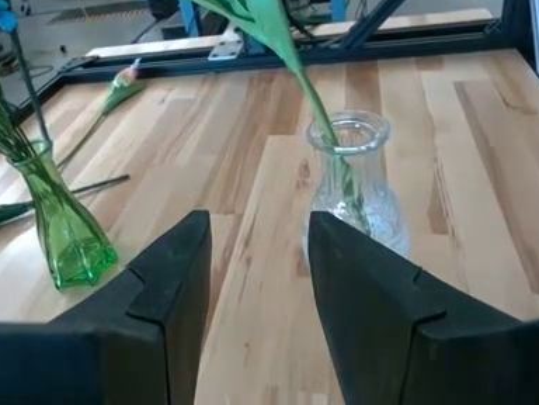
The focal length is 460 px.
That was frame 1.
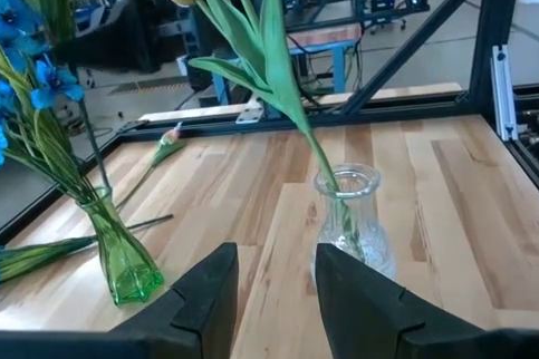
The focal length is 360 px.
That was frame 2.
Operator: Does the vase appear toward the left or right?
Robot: Right.
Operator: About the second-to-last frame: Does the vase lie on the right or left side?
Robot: Right.
